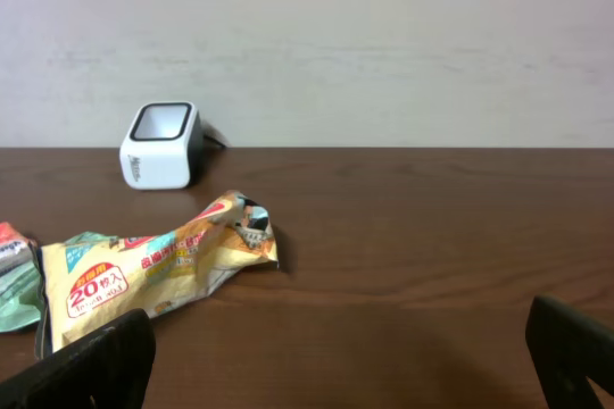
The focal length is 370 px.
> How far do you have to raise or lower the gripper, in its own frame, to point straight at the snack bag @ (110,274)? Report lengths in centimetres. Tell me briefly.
It's 8.0 cm down in the gripper's frame.
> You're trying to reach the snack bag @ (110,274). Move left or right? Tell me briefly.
Left, that's it.
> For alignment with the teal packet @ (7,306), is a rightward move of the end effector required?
nope
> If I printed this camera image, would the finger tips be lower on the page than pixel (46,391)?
Nope.
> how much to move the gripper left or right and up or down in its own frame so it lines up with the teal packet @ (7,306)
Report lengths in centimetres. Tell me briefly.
It's 25.8 cm left and 12.4 cm down.
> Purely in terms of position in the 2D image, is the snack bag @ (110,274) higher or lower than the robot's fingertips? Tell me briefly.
In the 2D image, the snack bag @ (110,274) appears higher than the robot's fingertips.
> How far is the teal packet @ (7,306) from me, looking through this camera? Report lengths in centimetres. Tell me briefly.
Estimated at 29.0 cm.
